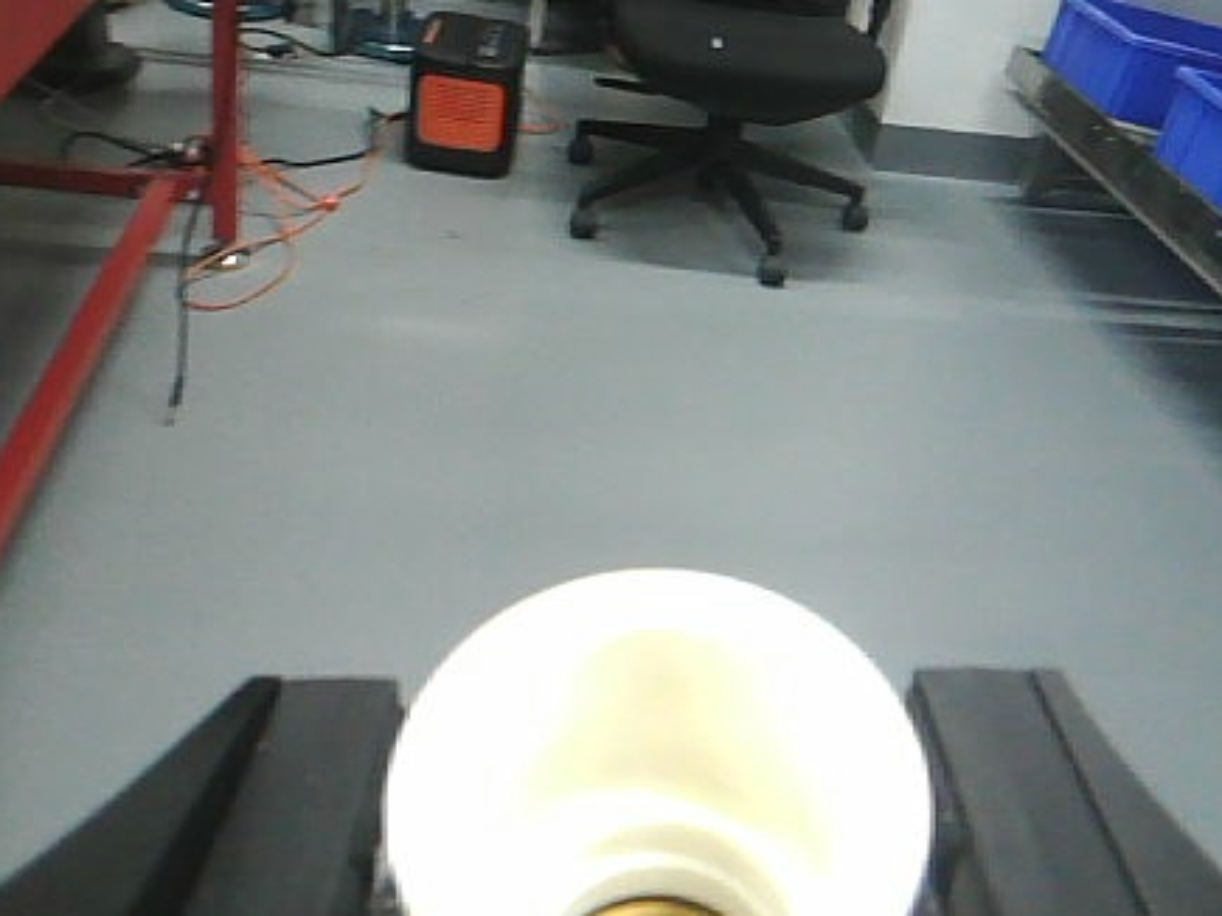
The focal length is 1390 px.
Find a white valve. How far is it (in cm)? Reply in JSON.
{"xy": [655, 793], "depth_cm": 11.0}
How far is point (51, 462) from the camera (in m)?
1.82
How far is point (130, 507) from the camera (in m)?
1.77
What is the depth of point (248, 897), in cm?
9.1
